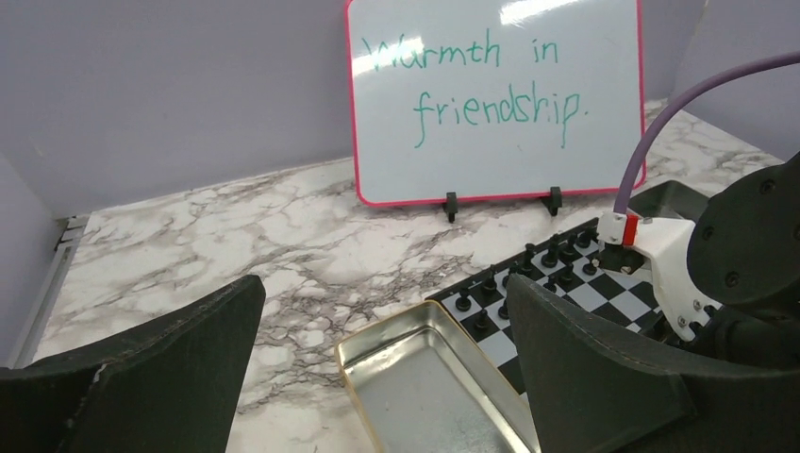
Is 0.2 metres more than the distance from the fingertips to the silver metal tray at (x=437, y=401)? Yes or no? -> No.
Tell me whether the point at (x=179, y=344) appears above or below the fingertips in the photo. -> Below.
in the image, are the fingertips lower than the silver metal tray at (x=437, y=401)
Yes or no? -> No.
